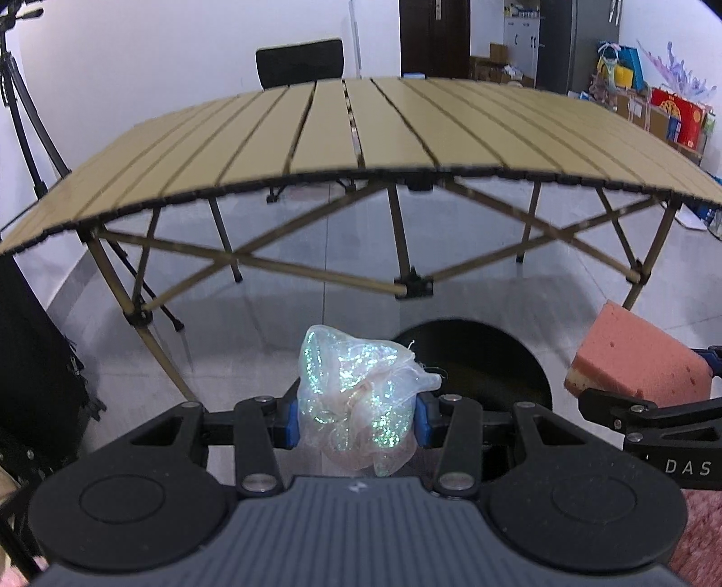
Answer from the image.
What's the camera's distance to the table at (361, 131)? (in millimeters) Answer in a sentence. The distance between the lens and the table at (361, 131) is 315 mm.
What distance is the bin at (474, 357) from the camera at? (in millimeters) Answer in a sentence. From the viewpoint of this photo, the bin at (474, 357) is 457 mm away.
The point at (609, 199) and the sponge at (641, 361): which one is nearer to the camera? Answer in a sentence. For the point at (609, 199) versus the sponge at (641, 361), closer to the camera is the sponge at (641, 361).
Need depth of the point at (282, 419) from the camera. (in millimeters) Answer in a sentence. The camera is separated from the point at (282, 419) by 97 mm.
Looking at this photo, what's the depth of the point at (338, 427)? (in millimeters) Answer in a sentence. The distance between the lens and the point at (338, 427) is 122 mm.
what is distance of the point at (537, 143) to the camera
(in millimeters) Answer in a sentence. Looking through the camera, the point at (537, 143) is about 296 mm away.
